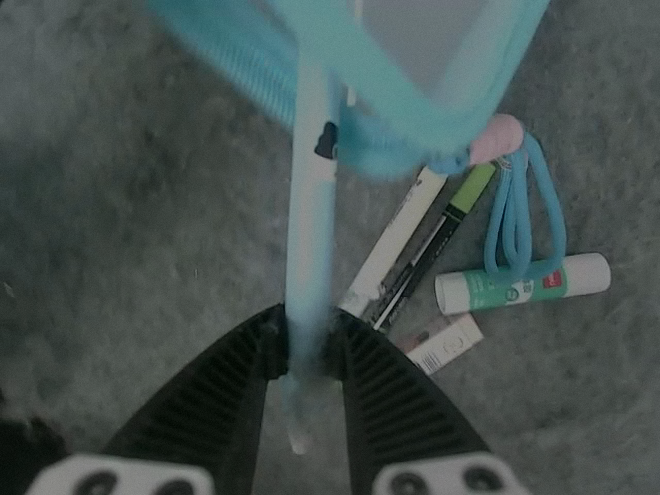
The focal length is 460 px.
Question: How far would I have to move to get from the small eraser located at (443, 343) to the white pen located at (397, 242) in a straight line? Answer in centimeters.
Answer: 5.7 centimeters

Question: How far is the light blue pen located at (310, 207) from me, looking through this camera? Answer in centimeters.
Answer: 11.7 centimeters

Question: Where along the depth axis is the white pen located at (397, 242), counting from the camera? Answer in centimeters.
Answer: 22.4 centimeters

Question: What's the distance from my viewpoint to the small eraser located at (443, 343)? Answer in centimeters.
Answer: 23.4 centimeters

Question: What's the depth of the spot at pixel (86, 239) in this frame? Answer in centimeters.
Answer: 22.5 centimeters

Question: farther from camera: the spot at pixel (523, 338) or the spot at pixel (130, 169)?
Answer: the spot at pixel (523, 338)

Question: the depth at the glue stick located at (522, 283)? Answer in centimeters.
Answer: 22.8 centimeters

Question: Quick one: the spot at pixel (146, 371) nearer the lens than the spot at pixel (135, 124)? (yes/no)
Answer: no

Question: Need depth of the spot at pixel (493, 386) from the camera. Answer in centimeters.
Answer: 25.7 centimeters

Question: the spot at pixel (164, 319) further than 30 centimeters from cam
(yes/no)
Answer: no

